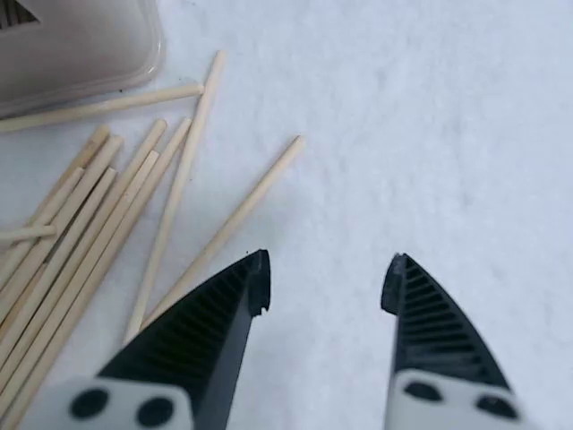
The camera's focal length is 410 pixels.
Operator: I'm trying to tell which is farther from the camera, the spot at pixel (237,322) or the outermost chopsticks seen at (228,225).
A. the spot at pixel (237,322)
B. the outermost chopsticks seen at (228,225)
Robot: B
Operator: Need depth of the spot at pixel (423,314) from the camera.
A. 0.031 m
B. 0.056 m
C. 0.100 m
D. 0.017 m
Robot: C
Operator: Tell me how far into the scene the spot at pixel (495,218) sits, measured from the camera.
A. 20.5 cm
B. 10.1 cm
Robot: A
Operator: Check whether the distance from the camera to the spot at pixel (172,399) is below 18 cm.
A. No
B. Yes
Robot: B
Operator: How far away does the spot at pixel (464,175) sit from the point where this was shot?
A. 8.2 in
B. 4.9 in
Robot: A
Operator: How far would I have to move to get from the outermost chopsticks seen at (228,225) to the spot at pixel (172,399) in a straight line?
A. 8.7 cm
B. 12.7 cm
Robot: B
